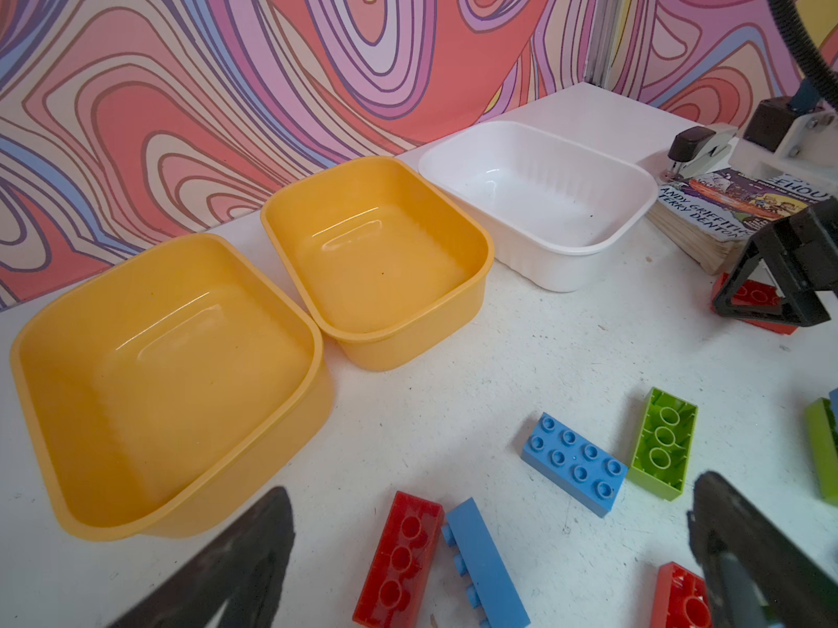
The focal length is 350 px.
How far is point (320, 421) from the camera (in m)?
0.274
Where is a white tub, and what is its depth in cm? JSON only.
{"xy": [556, 199], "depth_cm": 45.3}
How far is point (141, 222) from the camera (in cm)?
44.9
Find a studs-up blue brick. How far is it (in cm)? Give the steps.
Pixel: (570, 461)
Endpoints: (560, 486), (589, 442)
Size in pixels = sqrt((589 - 560)^2 + (486 - 442)^2) = 53 px
True size ≈ 3.4 cm
Depth = focal length * true size / size in pixels = 350 * 3.4 / 53 = 22.5 cm
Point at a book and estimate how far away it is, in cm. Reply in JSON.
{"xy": [709, 210], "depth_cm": 38.4}
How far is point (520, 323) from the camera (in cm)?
33.8
